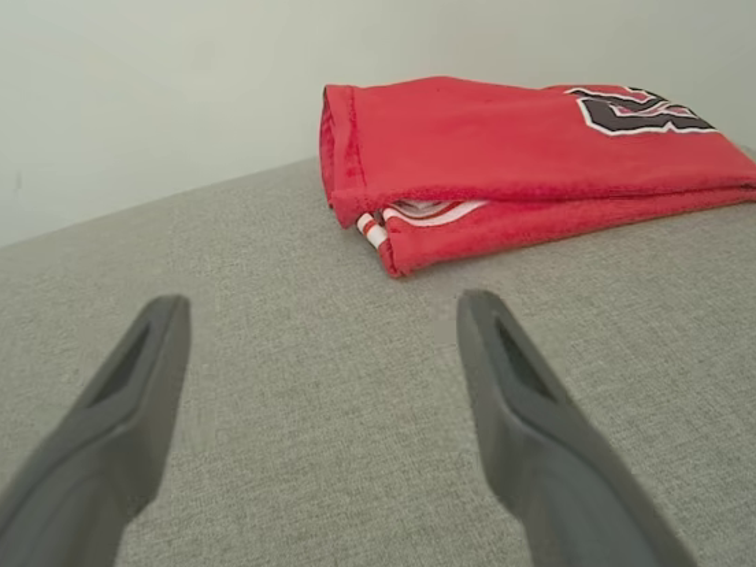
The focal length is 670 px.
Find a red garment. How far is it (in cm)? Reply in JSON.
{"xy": [471, 166], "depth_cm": 34.4}
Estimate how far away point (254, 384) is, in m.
0.271
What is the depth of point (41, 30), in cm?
56.2
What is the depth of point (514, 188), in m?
0.328
